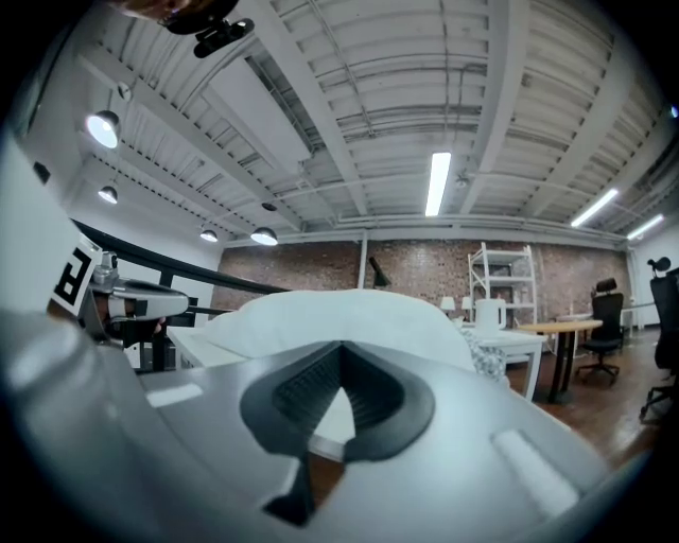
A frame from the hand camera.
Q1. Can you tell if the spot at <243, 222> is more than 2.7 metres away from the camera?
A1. Yes

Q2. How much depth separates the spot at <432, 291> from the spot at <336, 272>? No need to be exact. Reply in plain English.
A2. Close to 0.8 metres.

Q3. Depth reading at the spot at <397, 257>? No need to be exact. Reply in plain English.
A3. About 3.2 metres.

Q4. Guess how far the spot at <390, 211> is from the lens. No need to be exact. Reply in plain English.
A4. Depth: 3.3 metres.

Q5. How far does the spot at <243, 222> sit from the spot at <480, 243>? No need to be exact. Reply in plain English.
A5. Roughly 6.2 metres in a straight line.

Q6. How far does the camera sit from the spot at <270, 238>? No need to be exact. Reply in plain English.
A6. The depth is 2.8 metres.

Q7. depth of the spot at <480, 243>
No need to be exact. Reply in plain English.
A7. 2.6 metres from the camera.

